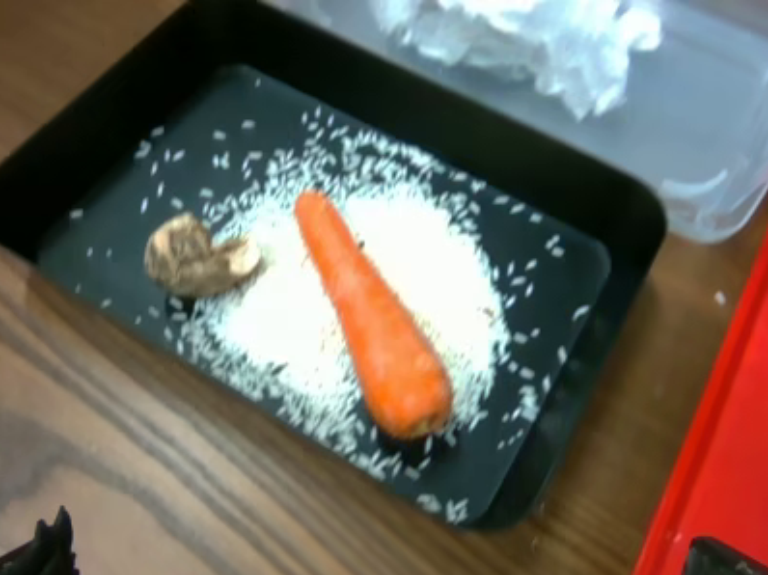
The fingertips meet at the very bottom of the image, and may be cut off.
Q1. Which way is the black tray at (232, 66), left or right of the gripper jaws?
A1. left

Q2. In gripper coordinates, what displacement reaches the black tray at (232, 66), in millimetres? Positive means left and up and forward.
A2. 87, 60, 328

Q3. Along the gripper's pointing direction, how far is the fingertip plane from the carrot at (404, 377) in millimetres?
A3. 151

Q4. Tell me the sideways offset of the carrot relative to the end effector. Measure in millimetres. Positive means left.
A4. -10

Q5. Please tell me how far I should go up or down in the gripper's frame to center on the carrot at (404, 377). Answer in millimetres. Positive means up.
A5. -49

